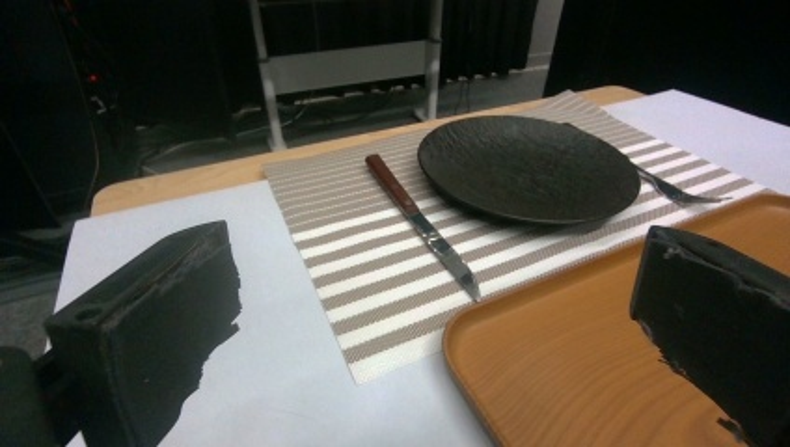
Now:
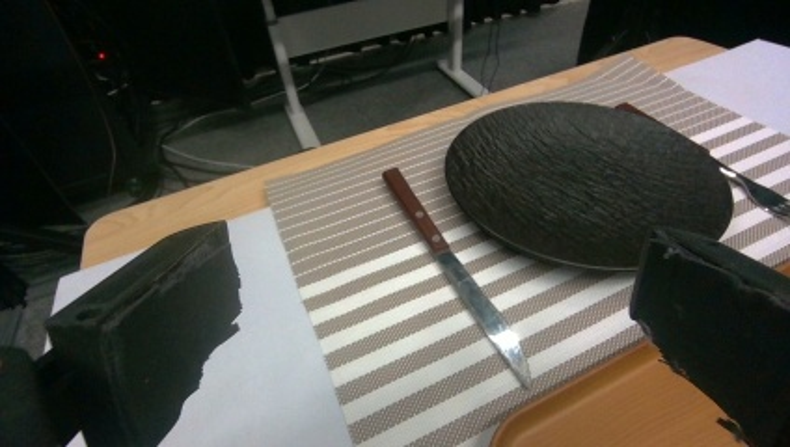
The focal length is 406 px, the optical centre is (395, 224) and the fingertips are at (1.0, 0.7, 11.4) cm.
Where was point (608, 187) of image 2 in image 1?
[548, 176]
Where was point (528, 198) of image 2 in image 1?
[485, 179]
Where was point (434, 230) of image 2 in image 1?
[408, 198]
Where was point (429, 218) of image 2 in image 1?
[404, 191]
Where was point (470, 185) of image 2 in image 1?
[439, 168]
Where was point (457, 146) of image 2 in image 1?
[429, 140]
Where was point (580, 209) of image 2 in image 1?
[526, 189]
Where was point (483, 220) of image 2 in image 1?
[448, 188]
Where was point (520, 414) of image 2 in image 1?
[467, 311]
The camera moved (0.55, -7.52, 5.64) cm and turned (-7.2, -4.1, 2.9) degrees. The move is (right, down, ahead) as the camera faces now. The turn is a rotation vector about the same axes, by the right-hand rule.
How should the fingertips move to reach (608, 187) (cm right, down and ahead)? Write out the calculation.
In image 1: (548, 176)
Lens distortion: small
Without the rotation = (548, 176) rotated by (7.2, 4.1, -2.9) degrees = (582, 112)
Shift in y = 112 − 187 = -75 px
Pixels from centre = 112 − 224 = -112 px
Depth = (focal length × move down − pixels from centre × move ahead) ÷ shift = (406 × (-7.52) − (-112) × 5.64) ÷ (-75) = (-3053.12 − (-631.68)) ÷ (-75) = -2421.44 ÷ (-75) = 32.3 cm
Right of the camera ≈ 17.1 cm
Down from the camera ≈ -3.0 cm
Offset = (right, down, depth) − fingertips = (17.1, -3.0, 32.3) − (1.0, 0.7, 11.4) = (16.1, -3.7, 20.9) cm
Is that point where the fingertips would close? no
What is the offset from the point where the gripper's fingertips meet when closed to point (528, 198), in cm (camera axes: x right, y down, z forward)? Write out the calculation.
In image 1: (485, 179)
Lens distortion: small
Without the rotation = (485, 179) rotated by (7.2, 4.1, -2.9) degrees = (515, 119)
Shift in y = 119 − 198 = -79 px
Pixels from centre = 119 − 224 = -105 px
Depth = (focal length × move down − pixels from centre × move ahead) ÷ shift = (406 × (-7.52) − (-105) × 5.64) ÷ (-79) = (-3053.12 − (-592.2)) ÷ (-79) = -2460.92 ÷ (-79) = 31.2 cm
Right of the camera = (x − centre x) × depth ÷ focal length = (528 − 395) × 31.2 ÷ 406 = 10.2 cm
Down from the camera = (y − centre y) × depth ÷ focal length = (198 − 224) × 31.2 ÷ 406 = -2.0 cm
Offset = (right, down, depth) − fingertips = (10.2, -2.0, 31.2) − (1.0, 0.7, 11.4) = (9.2, -2.7, 19.8) cm
Is that point where the fingertips would close? no
